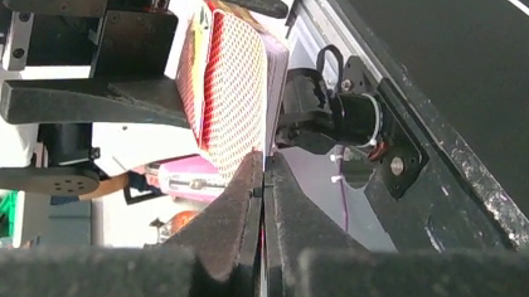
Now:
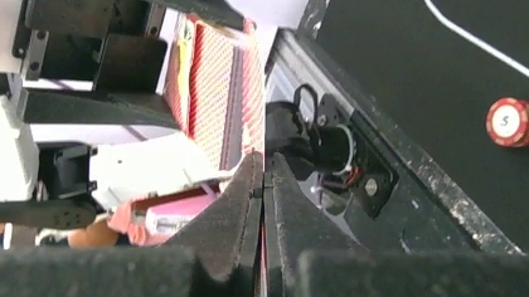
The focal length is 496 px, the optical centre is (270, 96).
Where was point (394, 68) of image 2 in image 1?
[432, 37]
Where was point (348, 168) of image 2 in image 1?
[372, 141]
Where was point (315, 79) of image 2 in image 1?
[341, 38]
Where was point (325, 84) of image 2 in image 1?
[352, 45]
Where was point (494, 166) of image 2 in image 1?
out of view
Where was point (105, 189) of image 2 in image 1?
[108, 157]
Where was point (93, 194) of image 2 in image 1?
[96, 162]
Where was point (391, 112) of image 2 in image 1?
[425, 86]
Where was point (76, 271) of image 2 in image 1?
on the gripper
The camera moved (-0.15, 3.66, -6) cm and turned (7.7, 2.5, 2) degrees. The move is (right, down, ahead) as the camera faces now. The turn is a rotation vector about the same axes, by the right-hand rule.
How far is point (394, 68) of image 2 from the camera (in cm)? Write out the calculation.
Match in image 1: (432, 37)
Lens distortion: small
Corrected for the turn = (432, 37) rotated by (-7.7, -2.5, -2) degrees = (406, 99)
Disparity in y = 99 − 68 = 31 px
Pixels from centre = 99 − 96 = 3 px
Depth = (focal length × move down − pixels from centre × move ahead) / disparity = (496 × 3.66 − 3 × (-6)) / 31 = (1815.36 − (-18)) / 31 = 1833.36 / 31 = 59.1 cm
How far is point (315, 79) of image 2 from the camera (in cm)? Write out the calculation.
Match in image 1: (341, 38)
Lens distortion: small
Corrected for the turn = (341, 38) rotated by (-7.7, -2.5, -2) degrees = (318, 103)
Disparity in y = 103 − 79 = 24 px
Pixels from centre = 103 − 96 = 7 px
Depth = (focal length × move down − pixels from centre × move ahead) / disparity = (496 × 3.66 − 7 × (-6)) / 24 = (1815.36 − (-42)) / 24 = 1857.36 / 24 = 77.4 cm
